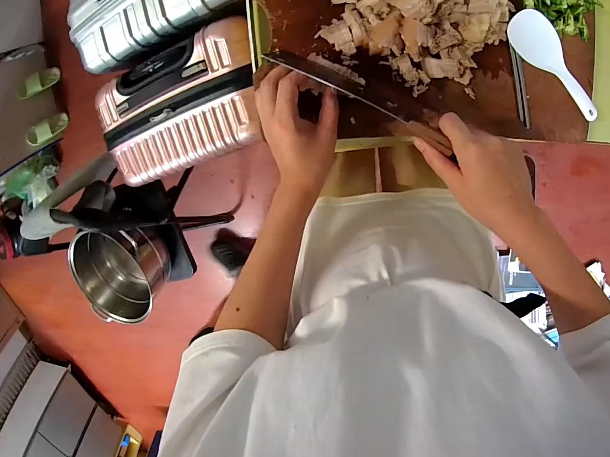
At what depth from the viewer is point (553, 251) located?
0.25 metres

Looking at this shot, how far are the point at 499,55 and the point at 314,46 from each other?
22.3cm

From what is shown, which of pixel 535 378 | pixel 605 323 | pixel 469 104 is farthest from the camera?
pixel 469 104

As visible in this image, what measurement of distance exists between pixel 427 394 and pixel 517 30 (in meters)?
0.41

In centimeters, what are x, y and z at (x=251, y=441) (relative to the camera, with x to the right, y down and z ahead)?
(-4.2, 14.1, 19.5)

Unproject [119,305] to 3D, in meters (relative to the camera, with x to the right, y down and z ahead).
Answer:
(-0.625, 0.230, 0.986)

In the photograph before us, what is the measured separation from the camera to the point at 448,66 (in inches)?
12.98

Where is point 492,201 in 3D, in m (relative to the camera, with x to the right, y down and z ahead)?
(0.161, -0.027, 0.263)

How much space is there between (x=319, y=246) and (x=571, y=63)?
0.42 metres

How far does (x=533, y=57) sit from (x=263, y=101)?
0.33 m

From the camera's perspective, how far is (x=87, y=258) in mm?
991

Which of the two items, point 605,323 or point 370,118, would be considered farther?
point 370,118

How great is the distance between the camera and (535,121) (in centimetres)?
35.1

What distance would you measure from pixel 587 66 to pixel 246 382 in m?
0.55

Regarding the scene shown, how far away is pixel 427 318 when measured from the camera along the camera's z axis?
252 millimetres

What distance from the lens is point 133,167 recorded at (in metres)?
0.66

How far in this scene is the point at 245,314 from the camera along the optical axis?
0.32m

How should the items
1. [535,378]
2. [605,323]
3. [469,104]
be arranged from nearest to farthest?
1. [535,378]
2. [605,323]
3. [469,104]

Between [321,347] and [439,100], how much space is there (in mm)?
314

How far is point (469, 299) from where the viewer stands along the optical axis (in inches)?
10.00

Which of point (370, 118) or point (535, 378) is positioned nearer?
point (535, 378)

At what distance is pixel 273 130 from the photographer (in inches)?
13.25
